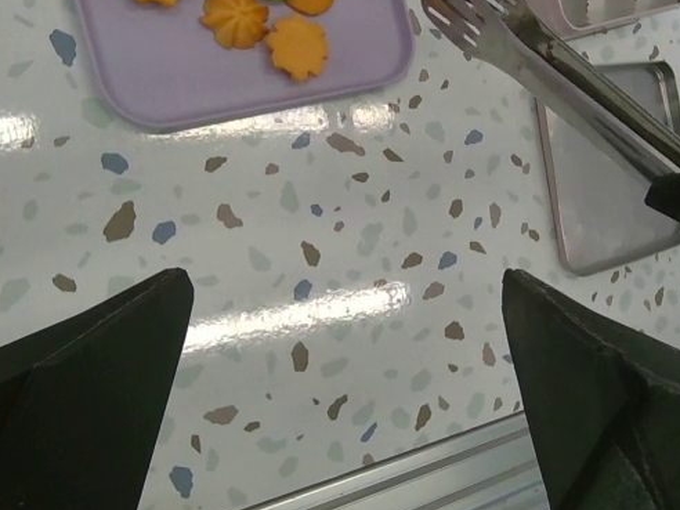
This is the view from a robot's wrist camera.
[request] in the photo, which way should the gripper shift sideways to get out of the way of the lilac tray at [163, 72]?
[reply] Right
[request] do the fingertips overshoot the lilac tray at [163, 72] when the gripper goes 41 cm forward? Yes or no?
[reply] Yes
